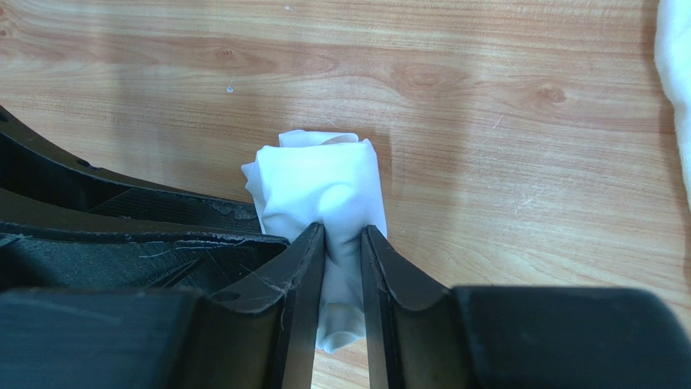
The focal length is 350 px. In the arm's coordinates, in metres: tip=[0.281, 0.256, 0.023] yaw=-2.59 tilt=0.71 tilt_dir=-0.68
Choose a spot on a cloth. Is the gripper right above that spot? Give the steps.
Cloth: pixel (313, 176)
Spot straight below the gripper: (339, 233)
Gap right in the picture ≈ -0.006 m
Gap up in the picture ≈ 0.026 m
Picture right, in the arm's axes = (cos(yaw), sin(yaw)) = (cos(-2.59), sin(-2.59)) = (-0.852, -0.524)
Picture up, in the arm's axes = (-sin(yaw), cos(yaw)) = (0.524, -0.852)
Move = gap right · picture right + gap up · picture up = -0.006 · (-0.852, -0.524) + 0.026 · (0.524, -0.852) = (0.019, -0.019) m
Target = tip + move = (0.281, 0.256) + (0.019, -0.019) = (0.300, 0.237) m
Distance to move = √(0.019² + (-0.019)²) = 0.027 m
Lined up (within 0.02 m)? 0.027 ≥ 0.02, so no
